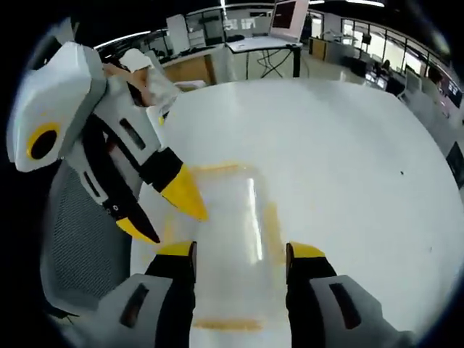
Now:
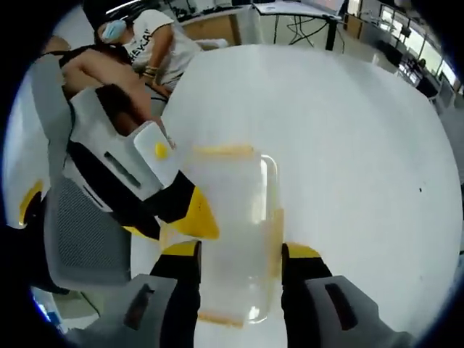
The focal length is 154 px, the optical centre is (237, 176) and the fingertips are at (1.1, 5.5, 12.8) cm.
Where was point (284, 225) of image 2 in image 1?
[280, 229]
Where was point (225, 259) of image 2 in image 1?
[223, 267]
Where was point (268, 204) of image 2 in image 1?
[261, 213]
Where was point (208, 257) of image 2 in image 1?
[204, 262]
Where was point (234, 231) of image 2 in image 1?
[230, 239]
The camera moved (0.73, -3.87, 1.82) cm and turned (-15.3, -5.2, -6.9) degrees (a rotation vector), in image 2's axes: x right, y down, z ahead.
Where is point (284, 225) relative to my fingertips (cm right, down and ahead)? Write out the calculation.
Match in image 1: (280, 229)
Lens distortion: small
With the camera's turn undone = (280, 229) rotated by (15.3, 5.2, 6.9) degrees = (288, 192)
Disparity in y = 192 − 225 = -33 px
Pixels from centre = 192 − 176 = 16 px
Depth = (focal length × move down − pixels from centre × move ahead) ÷ disparity = (154 × (-3.87) − 16 × 1.82) ÷ (-33) = (-595.98 − 29.12) ÷ (-33) = -625.1 ÷ (-33) = 18.9 cm
Right of the camera ≈ 6.2 cm
Down from the camera ≈ 6.4 cm
From the fingertips = (right, down, depth) − fingertips = (6.2, 6.4, 18.9) − (1.1, 5.5, 12.8) = (5.1, 0.9, 6.1) cm
Between the fingers? no
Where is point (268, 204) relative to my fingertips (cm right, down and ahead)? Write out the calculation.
Match in image 1: (261, 213)
Lens distortion: small
With the camera's turn undone = (261, 213) rotated by (15.3, 5.2, 6.9) degrees = (273, 175)
Disparity in y = 175 − 204 = -29 px
Pixels from centre = 175 − 176 = -1 px
Depth = (focal length × move down − pixels from centre × move ahead) ÷ disparity = (154 × (-3.87) − (-1) × 1.82) ÷ (-29) = (-595.98 − (-1.82)) ÷ (-29) = -594.16 ÷ (-29) = 20.5 cm
Right of the camera ≈ 4.2 cm
Down from the camera ≈ 3.9 cm
From the fingertips = (right, down, depth) − fingertips = (4.2, 3.9, 20.5) − (1.1, 5.5, 12.8) = (3.1, -1.6, 7.7) cm
Between the fingers? no
